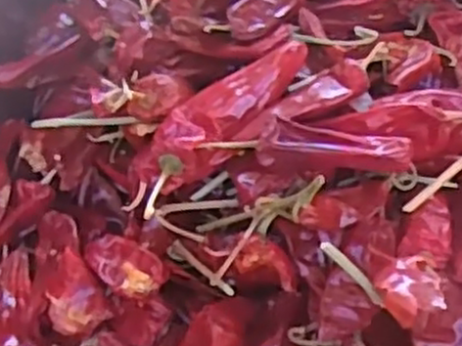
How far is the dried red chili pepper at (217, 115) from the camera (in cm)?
43.4
